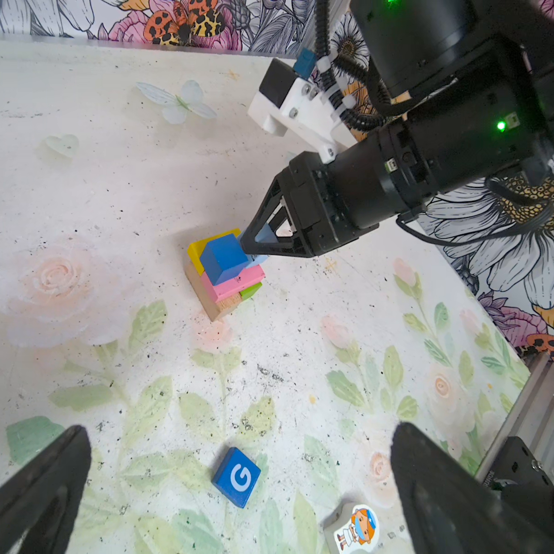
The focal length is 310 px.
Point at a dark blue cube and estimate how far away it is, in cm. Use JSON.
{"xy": [237, 476], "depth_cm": 25.7}
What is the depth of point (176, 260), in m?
0.34
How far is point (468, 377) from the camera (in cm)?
43.6
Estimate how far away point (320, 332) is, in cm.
37.4
